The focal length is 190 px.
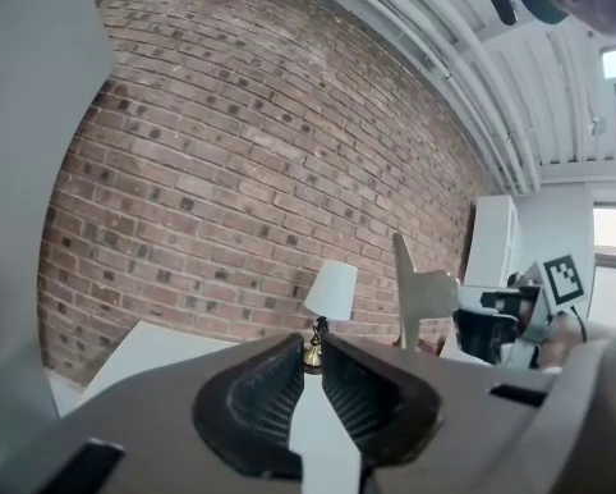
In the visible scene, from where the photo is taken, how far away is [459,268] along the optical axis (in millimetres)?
1224

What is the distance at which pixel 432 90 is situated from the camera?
976 mm

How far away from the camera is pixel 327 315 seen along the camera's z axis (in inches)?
22.03

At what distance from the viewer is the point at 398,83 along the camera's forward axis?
2.715ft

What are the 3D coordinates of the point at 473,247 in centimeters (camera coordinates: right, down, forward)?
(119.9, 2.1, 114.3)

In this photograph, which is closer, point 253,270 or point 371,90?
point 253,270

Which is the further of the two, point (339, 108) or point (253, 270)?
point (339, 108)

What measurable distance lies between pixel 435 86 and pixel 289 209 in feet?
4.901

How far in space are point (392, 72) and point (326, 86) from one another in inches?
21.72

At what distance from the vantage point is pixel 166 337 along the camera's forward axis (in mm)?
483

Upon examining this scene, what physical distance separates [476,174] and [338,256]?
1.573m

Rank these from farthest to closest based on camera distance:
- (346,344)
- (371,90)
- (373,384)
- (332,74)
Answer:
1. (371,90)
2. (332,74)
3. (346,344)
4. (373,384)

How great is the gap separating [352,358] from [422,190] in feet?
3.708

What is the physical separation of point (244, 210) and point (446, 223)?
121.3cm

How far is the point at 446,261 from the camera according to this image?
112.7 centimetres

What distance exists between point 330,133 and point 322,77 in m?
0.275

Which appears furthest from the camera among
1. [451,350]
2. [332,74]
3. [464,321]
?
[451,350]

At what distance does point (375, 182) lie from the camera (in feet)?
2.638

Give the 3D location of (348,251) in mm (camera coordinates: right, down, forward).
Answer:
(166, 19, 780)

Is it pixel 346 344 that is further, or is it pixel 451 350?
pixel 451 350

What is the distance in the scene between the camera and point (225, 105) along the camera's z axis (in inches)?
20.60

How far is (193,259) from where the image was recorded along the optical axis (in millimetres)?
549

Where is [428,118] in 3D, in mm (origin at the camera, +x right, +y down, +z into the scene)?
(775, -810, 954)
